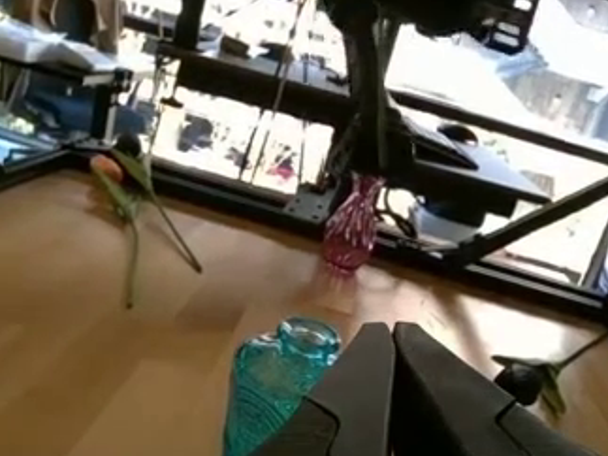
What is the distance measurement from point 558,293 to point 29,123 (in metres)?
3.04

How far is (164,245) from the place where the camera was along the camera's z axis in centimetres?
62.9

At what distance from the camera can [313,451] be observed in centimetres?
6.1

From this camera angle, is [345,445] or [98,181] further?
[98,181]

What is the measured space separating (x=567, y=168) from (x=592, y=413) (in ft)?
10.53

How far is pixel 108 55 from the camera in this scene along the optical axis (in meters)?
2.27

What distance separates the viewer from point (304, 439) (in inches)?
2.51

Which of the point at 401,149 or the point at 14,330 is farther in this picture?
the point at 401,149

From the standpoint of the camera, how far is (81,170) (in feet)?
2.56

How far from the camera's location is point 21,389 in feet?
1.21

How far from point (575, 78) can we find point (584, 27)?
0.26 meters

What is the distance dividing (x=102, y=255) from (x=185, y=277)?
0.08 metres

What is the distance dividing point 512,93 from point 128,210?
3.11 meters

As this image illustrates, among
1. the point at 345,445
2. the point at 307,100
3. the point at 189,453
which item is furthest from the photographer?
the point at 307,100

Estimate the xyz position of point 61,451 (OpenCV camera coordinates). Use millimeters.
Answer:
(-131, 121, 329)

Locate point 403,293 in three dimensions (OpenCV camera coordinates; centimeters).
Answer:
(11.2, 7.3, 67.8)

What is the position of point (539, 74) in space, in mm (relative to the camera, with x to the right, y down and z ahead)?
(1293, -842, 3312)

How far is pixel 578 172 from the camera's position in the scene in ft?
11.24

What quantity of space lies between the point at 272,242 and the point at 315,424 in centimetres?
65.9

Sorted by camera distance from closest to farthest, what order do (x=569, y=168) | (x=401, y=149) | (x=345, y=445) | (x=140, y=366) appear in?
(x=345, y=445)
(x=140, y=366)
(x=401, y=149)
(x=569, y=168)

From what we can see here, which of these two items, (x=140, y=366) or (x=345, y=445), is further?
(x=140, y=366)

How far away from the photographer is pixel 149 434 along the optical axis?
0.36 metres

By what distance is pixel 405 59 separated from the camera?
3423 millimetres
